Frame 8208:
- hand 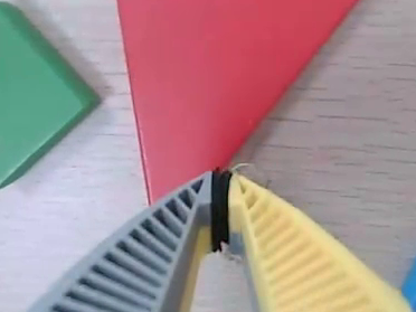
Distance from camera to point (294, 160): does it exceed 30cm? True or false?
False
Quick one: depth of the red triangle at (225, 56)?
About 13.0cm
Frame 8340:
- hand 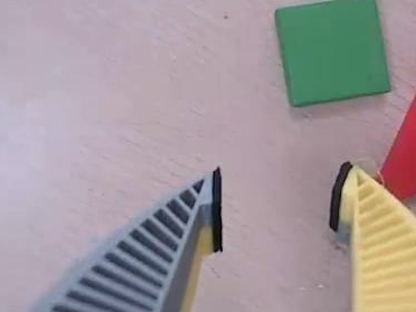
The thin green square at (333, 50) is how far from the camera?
About 17.5cm
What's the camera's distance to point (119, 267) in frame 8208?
About 9.6cm
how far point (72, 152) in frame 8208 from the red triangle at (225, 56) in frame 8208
About 5.1cm
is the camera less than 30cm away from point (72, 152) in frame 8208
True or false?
True
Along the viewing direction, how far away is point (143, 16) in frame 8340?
About 18.4cm
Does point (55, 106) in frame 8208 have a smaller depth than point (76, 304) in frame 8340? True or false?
False
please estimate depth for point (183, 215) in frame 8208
About 11.4cm
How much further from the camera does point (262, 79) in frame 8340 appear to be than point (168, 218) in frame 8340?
About 7.2cm
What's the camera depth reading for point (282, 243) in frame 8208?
About 10.3cm
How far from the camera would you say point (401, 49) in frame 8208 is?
About 12.8cm
